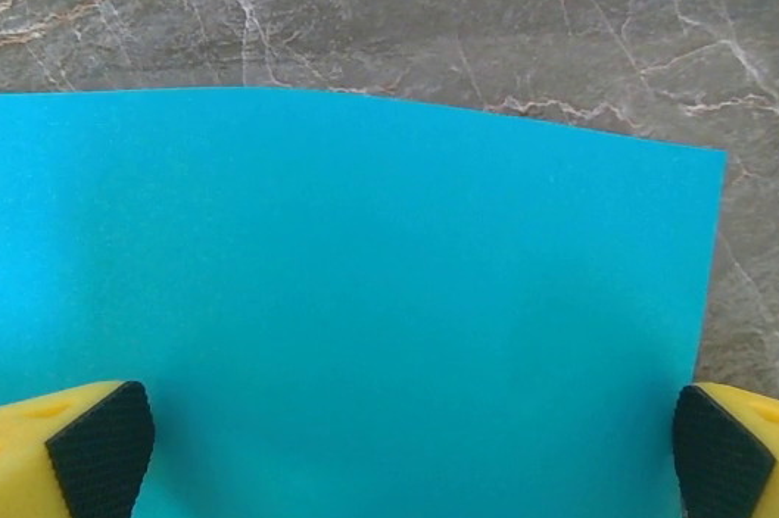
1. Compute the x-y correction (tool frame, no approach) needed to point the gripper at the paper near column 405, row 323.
Left by 0.0 inches; up by 0.4 inches
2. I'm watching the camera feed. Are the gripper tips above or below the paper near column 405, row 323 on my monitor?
Below
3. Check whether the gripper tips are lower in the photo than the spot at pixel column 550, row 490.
No
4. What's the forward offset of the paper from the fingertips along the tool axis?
0.3 inches
